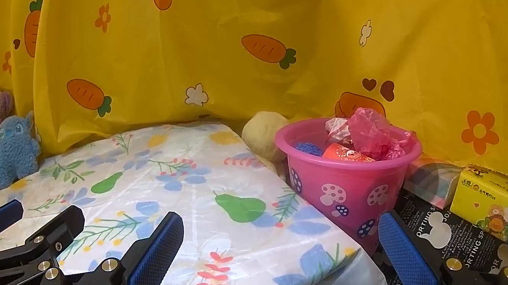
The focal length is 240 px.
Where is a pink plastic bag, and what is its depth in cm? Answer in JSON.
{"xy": [370, 128], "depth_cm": 31.4}
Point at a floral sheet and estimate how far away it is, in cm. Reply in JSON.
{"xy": [257, 246], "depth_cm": 26.2}
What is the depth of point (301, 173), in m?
0.337
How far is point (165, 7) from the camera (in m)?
0.444
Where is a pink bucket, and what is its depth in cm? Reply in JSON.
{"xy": [351, 194], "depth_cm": 30.4}
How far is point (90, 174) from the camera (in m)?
0.410
